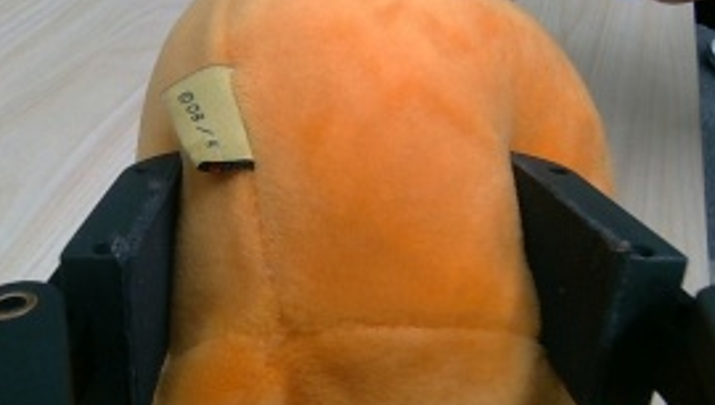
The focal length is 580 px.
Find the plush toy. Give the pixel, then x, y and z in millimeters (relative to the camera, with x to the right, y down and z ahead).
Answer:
(377, 223), at (2, 3, 81)

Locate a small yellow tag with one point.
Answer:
[210,117]

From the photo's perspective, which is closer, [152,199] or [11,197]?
[152,199]

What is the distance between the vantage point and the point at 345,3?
88mm

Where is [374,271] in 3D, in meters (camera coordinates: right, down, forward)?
(0.002, 0.009, 0.080)

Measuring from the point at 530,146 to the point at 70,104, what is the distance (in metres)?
0.187

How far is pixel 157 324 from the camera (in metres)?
0.078

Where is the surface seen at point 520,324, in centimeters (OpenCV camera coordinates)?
(2.3, 1.7, 8.6)

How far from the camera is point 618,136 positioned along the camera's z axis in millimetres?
266

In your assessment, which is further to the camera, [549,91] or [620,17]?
[620,17]

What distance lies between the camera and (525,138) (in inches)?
4.01

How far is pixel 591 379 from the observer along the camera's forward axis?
0.256ft

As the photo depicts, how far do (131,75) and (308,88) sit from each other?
0.588 ft

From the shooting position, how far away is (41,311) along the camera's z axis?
6.1cm

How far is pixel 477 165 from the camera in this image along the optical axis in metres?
0.086

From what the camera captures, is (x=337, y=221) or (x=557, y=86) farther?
(x=557, y=86)

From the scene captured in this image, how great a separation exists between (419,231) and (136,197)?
4.0cm

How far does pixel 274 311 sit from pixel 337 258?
0.036 ft

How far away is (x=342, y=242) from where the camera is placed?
8.0cm
